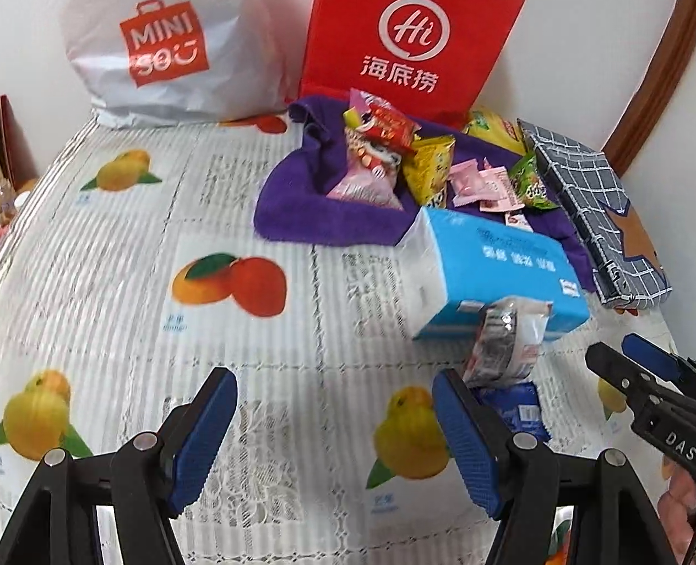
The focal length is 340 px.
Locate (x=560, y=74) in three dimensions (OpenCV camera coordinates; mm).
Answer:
(401, -388, 451)

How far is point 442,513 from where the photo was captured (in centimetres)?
16.8

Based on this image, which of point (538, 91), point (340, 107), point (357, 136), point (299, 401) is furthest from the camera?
point (538, 91)

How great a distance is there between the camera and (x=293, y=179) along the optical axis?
0.258 meters

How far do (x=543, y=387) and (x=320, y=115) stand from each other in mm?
366

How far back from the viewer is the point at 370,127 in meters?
0.269

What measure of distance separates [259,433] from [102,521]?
115 mm

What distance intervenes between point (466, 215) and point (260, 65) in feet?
0.907

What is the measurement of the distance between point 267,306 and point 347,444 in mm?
106

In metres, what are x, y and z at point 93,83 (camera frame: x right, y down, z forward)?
(-0.283, -0.226, 0.249)

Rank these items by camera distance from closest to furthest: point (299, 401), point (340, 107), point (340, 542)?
point (340, 542), point (299, 401), point (340, 107)

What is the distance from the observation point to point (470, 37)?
308mm

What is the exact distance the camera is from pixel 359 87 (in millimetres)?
370

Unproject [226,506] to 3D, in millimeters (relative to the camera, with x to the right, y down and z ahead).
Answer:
(-64, 121, 145)

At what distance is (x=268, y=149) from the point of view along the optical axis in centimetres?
33.8

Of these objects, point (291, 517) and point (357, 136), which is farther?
point (357, 136)

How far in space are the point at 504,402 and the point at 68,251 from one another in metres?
0.356

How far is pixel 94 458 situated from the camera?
6.1cm

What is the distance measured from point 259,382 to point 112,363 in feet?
0.321

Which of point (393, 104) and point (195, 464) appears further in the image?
point (393, 104)

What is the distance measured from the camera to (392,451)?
0.187 m

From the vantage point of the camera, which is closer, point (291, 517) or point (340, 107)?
point (291, 517)

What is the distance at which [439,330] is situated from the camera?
0.764 feet
